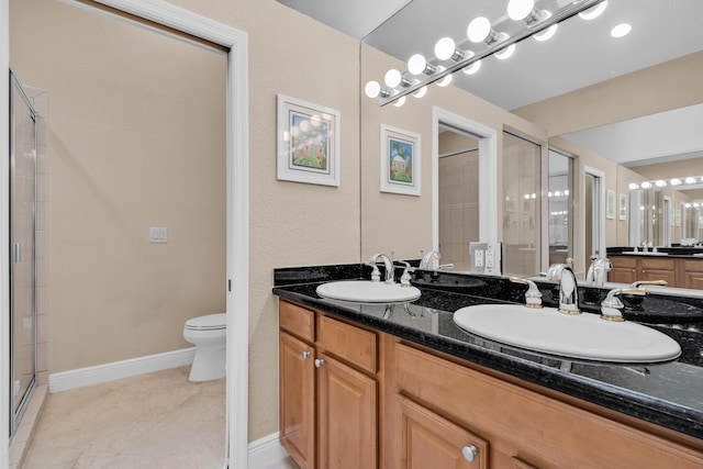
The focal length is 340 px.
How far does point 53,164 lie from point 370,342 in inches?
100

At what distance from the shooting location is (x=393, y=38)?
6.21 ft

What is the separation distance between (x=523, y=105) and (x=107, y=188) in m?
2.74

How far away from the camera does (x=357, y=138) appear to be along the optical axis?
197 centimetres

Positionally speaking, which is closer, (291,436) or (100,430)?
(291,436)

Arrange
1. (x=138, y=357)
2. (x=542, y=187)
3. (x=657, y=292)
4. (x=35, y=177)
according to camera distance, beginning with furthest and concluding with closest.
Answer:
(x=138, y=357)
(x=35, y=177)
(x=542, y=187)
(x=657, y=292)

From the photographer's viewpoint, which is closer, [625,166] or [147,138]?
[625,166]

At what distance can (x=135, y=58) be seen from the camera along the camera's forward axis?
103 inches

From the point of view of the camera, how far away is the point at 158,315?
2.70m

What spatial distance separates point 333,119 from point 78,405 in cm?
236

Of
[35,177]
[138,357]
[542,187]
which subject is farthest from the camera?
[138,357]

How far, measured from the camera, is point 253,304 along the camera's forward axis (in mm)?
1590

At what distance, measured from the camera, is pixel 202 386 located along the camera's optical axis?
2.45 m

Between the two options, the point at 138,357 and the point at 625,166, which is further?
the point at 138,357

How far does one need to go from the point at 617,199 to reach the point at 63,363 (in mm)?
3241

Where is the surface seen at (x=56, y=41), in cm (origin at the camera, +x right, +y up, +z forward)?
(-201, 132, 232)

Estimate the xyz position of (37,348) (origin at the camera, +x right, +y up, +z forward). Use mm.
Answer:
(-2057, -749, 2229)

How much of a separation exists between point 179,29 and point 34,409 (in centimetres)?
225

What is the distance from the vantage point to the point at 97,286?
246 centimetres

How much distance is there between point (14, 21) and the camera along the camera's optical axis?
2176 millimetres

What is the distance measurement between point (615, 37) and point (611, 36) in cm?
1

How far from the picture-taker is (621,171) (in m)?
1.07

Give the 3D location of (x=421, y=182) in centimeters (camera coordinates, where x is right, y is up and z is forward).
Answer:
(37, 27, 179)
